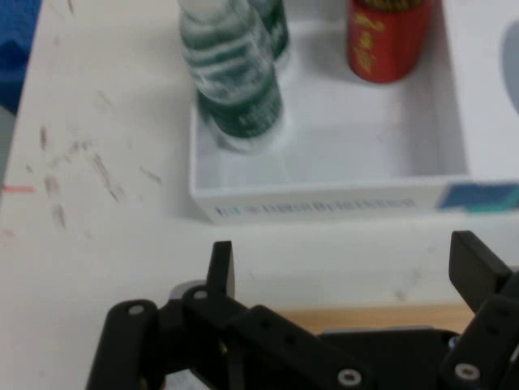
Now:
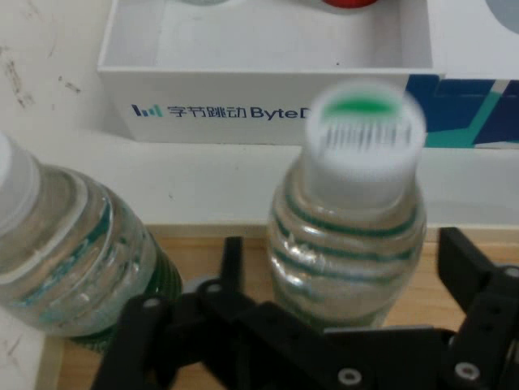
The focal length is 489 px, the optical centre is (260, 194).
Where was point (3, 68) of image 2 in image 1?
[91, 162]
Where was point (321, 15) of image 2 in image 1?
[363, 90]
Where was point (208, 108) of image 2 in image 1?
[279, 206]
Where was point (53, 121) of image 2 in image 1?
[143, 210]
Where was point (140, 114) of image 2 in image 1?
[222, 213]
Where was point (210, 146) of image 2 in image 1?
[278, 225]
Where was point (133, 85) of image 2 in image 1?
[218, 201]
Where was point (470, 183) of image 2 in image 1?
[509, 246]
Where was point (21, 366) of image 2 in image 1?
out of view
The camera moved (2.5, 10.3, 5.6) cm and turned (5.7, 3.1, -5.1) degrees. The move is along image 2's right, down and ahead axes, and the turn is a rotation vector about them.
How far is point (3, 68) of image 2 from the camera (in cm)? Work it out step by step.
Same point in image 1: (91, 162)
Lens distortion: small
Corrected for the turn = (91, 162) rotated by (-5.7, -3.1, 5.1) degrees = (63, 194)
Shift in y = 194 - 68 = 126 px
Pixels from centre = 194 - 194 = 0 px
Depth = (focal length · move down - pixels from centre · move ahead) / shift = (489 · 10.3 - 0 · 5.6) / 126 = (5036.7 - 0) / 126 = 5036.7 / 126 = 40.0 cm
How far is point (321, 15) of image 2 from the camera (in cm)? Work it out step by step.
Same point in image 1: (363, 90)
Lens distortion: small
Corrected for the turn = (363, 90) rotated by (-5.7, -3.1, 5.1) degrees = (341, 149)
Shift in y = 149 - 15 = 134 px
Pixels from centre = 149 - 194 = -45 px
Depth = (focal length · move down - pixels from centre · move ahead) / shift = (489 · 10.3 - (-45) · 5.6) / 134 = (5036.7 - (-252)) / 134 = 5288.7 / 134 = 39.5 cm
